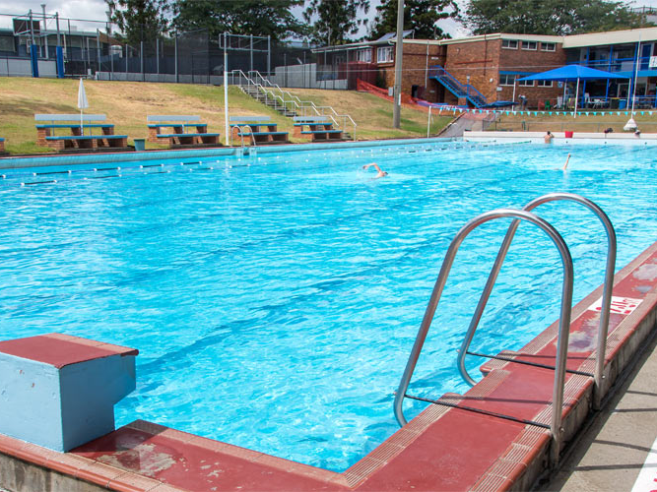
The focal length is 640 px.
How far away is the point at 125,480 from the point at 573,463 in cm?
168

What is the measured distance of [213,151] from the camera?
21.4m

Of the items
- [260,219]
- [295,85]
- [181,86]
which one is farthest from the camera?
[295,85]

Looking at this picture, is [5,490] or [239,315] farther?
[239,315]

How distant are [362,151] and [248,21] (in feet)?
117

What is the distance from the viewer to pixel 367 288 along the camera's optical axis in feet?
20.8

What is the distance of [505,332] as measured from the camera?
5.37 m

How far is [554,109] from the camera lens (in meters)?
41.3

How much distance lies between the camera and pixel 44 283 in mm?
6256

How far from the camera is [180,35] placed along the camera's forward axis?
37842mm

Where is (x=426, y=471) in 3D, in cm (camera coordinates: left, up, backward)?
(-33, -77, -220)

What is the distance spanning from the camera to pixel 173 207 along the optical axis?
1119 cm

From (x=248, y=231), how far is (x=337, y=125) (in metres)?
22.4

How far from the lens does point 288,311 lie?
5676mm

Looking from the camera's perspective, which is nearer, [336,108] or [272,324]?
[272,324]

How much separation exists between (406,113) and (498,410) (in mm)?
37417

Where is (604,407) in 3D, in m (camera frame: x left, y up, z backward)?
(-1.27, -0.75, -3.06)

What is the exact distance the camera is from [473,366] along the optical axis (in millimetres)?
4679

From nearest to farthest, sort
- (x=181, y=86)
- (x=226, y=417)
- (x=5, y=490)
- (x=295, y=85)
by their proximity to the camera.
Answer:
(x=5, y=490) < (x=226, y=417) < (x=181, y=86) < (x=295, y=85)

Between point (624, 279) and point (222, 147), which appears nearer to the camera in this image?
point (624, 279)

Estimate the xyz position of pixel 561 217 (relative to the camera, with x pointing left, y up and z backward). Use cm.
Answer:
(-371, 45, -1049)

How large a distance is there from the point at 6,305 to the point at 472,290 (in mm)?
4360

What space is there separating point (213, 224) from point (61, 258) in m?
2.71
